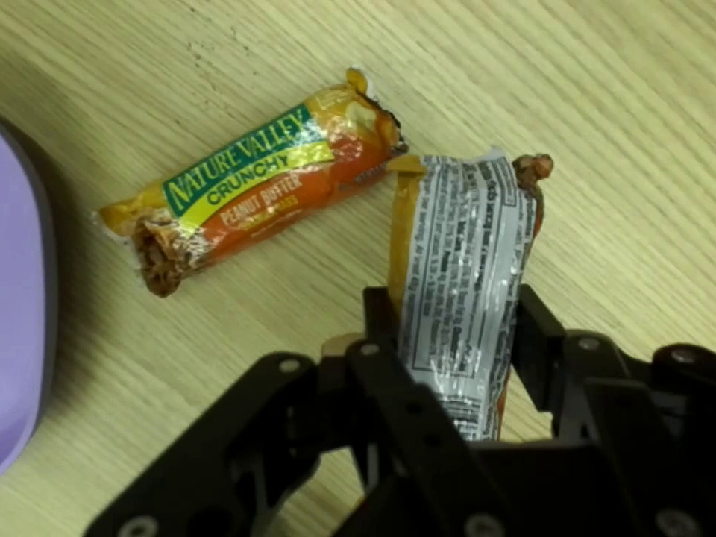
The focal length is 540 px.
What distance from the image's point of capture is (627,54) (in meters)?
0.224

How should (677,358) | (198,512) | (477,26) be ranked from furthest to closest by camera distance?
(477,26)
(677,358)
(198,512)

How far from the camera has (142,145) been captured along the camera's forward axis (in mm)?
235

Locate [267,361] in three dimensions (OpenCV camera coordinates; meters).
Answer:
(-0.020, 0.021, 0.123)

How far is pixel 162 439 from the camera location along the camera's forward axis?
0.860 ft

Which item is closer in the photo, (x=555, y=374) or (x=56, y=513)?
(x=555, y=374)

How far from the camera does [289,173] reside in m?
0.208

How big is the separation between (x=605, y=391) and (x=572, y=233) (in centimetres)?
15.0

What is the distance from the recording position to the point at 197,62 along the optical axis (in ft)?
0.748

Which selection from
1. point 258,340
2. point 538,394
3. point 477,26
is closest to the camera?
point 538,394

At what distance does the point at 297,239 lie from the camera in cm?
24.2

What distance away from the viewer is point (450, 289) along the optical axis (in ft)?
0.501

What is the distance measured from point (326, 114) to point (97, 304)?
0.139 m

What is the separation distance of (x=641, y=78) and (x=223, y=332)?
0.211 m

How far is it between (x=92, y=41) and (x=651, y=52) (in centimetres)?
23.2

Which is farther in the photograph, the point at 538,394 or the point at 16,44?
the point at 16,44

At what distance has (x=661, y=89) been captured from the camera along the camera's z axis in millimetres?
226

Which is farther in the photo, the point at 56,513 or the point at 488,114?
the point at 56,513

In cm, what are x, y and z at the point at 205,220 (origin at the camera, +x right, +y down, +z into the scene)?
(-6.0, -1.9, 21.2)

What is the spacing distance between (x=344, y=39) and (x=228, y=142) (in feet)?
0.215

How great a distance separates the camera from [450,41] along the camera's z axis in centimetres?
22.4

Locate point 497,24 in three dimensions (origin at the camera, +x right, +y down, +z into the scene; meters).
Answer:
(0.057, -0.100, 0.223)

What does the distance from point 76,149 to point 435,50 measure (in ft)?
0.527
